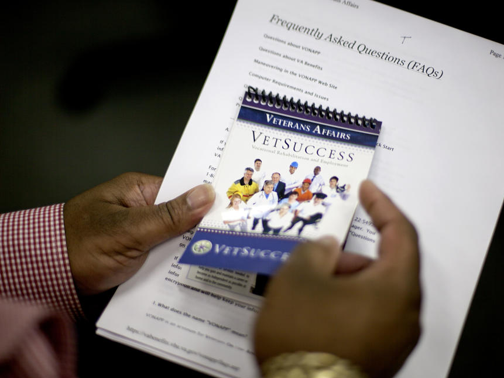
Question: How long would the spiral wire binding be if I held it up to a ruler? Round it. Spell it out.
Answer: nine centimetres

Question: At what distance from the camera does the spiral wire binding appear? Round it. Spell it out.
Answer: twenty-nine centimetres

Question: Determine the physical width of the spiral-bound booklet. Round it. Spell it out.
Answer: ten centimetres

